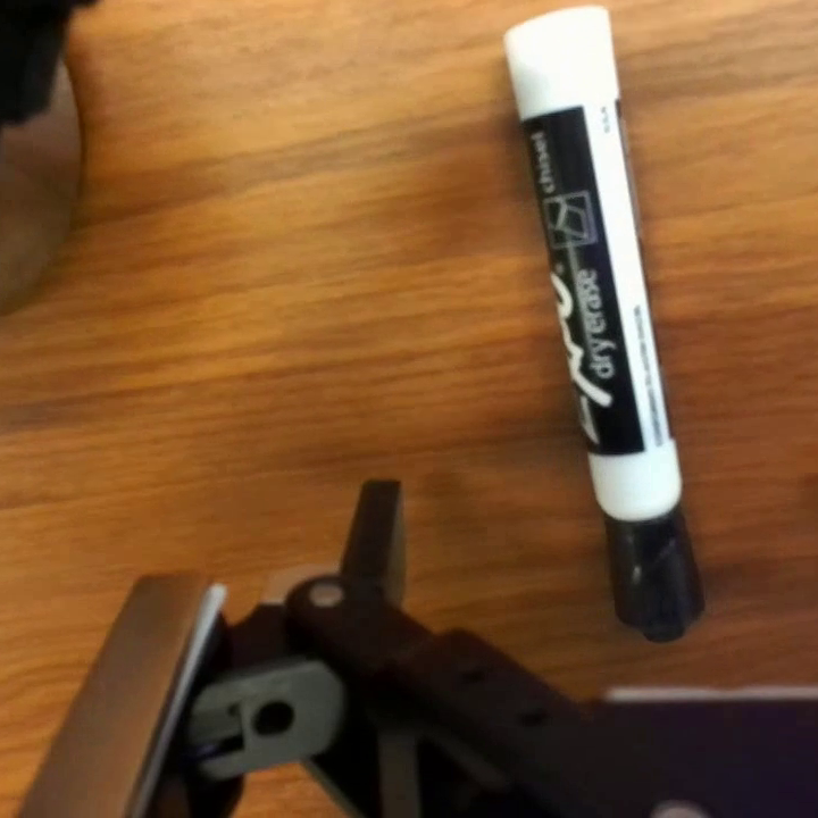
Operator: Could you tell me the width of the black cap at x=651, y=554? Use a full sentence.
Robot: A grasp on the black cap at x=651, y=554 requires a jaw opening of about 17 millimeters.
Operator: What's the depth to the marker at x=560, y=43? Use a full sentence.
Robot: The z-distance from the camera to the marker at x=560, y=43 is 140 millimeters.
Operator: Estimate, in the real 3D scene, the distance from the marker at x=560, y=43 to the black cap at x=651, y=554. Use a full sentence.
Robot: The direct distance between the marker at x=560, y=43 and the black cap at x=651, y=554 works out to 96 millimeters.
